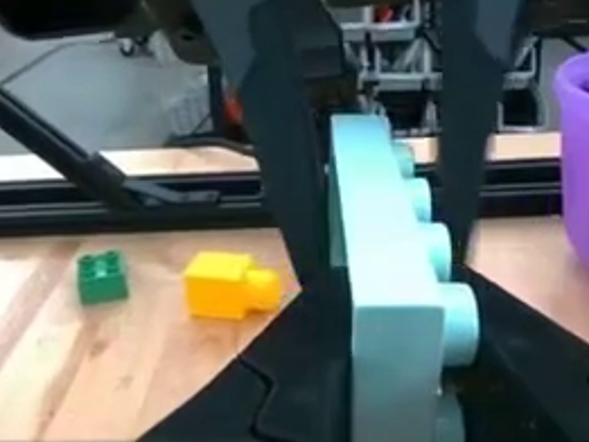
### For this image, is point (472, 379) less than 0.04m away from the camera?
No.

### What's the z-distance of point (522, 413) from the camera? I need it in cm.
7.0cm or so.

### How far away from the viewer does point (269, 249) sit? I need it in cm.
I'd estimate 55.7cm.

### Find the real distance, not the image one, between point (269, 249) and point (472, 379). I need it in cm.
~47.3cm

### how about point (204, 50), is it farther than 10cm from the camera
Yes.

